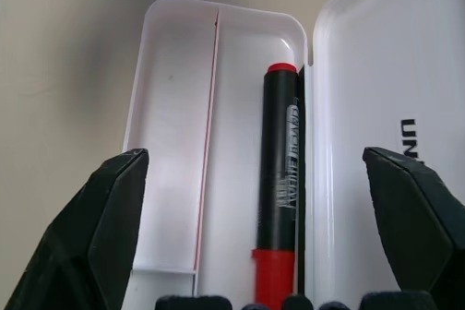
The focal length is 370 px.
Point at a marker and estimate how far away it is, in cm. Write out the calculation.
Pixel: (278, 187)
Endpoints: (259, 186), (297, 188)
Size in pixels = sqrt((297 - 259)**2 + (188 - 186)**2) = 38 px
Physical size ~ 1.7 cm
Depth = focal length * physical size / size in pixels = 370 * 1.7 / 38 = 16.6 cm
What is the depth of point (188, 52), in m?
0.190
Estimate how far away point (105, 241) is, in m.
0.081
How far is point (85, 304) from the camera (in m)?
0.077
